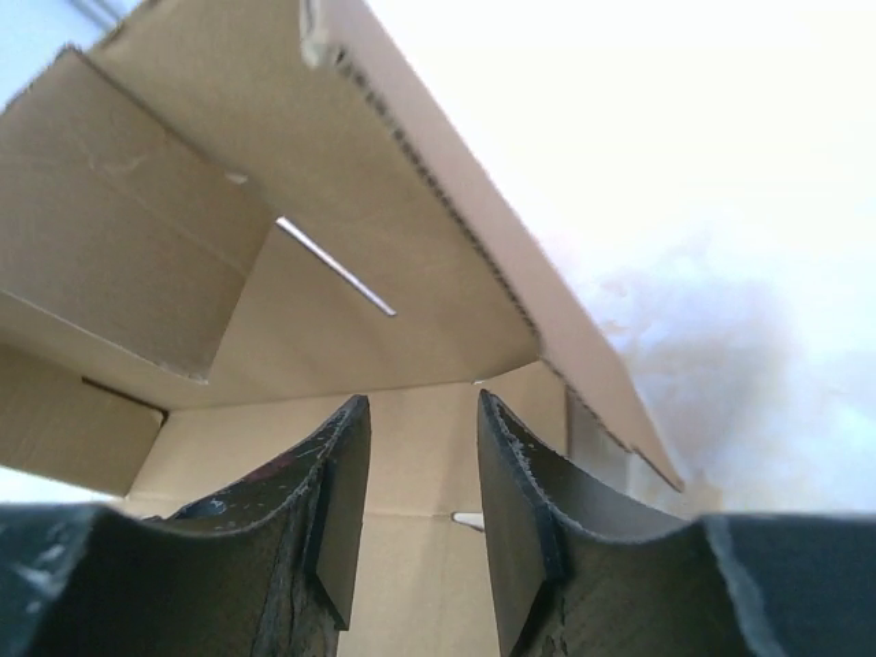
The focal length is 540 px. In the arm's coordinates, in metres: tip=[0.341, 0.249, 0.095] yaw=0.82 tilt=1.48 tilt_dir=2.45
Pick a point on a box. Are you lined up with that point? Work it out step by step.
Box: at (181, 334)
Where the gripper would land, going straight down: (541, 483)
Error right in the picture ≈ -0.035 m
Error up in the picture ≈ 0.005 m
Picture right, in the arm's axes = (cos(yaw), sin(yaw)) = (cos(0.82), sin(0.82)) = (0.682, 0.731)
Picture up, in the arm's axes = (-sin(yaw), cos(yaw)) = (-0.731, 0.682)
Move = error right × picture right + error up × picture up = -0.035 × (0.682, 0.731) + 0.005 × (-0.731, 0.682) = (-0.028, -0.022) m
New position = tip + move = (0.341, 0.249) + (-0.028, -0.022) = (0.313, 0.227) m
Distance to move = √((-0.028)² + (-0.022)²) = 0.036 m
Lined up (within 0.02 m)? 0.036 ≥ 0.02, so no
